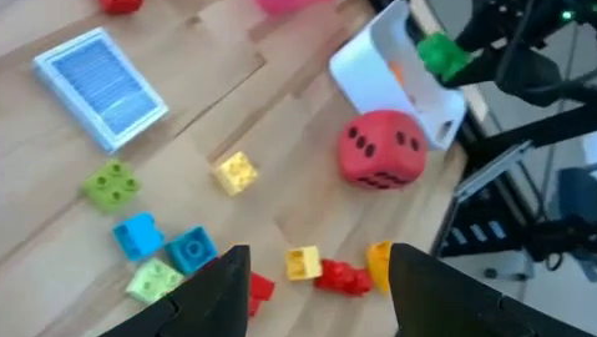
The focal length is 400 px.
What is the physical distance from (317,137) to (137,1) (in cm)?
24.9

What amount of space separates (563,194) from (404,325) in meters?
2.464

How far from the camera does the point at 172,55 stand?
41.1 centimetres

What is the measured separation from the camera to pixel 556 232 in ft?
2.560

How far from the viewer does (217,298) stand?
0.072 metres

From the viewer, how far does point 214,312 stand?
68 millimetres

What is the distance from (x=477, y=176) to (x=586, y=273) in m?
2.083

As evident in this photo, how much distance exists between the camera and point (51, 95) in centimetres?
32.6

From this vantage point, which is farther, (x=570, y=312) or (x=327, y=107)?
(x=570, y=312)

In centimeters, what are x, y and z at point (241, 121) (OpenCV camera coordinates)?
(-6.3, -5.1, 44.4)

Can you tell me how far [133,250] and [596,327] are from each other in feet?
12.698

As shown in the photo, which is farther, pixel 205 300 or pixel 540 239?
pixel 540 239

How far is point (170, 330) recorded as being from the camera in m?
0.060

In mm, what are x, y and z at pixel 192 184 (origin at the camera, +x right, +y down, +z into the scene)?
(-102, 15, 386)

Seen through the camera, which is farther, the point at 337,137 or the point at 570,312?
the point at 570,312

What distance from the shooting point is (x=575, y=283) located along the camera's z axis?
3.054 m

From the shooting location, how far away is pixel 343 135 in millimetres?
527
